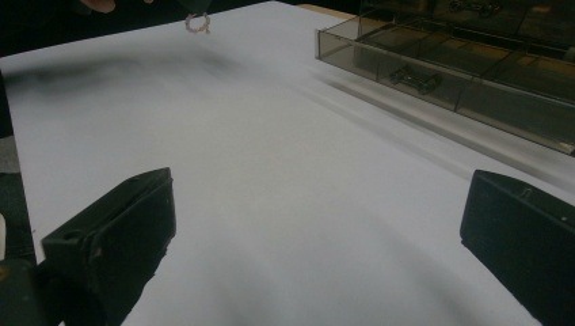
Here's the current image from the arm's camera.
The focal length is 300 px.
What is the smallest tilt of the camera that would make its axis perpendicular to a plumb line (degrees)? 40
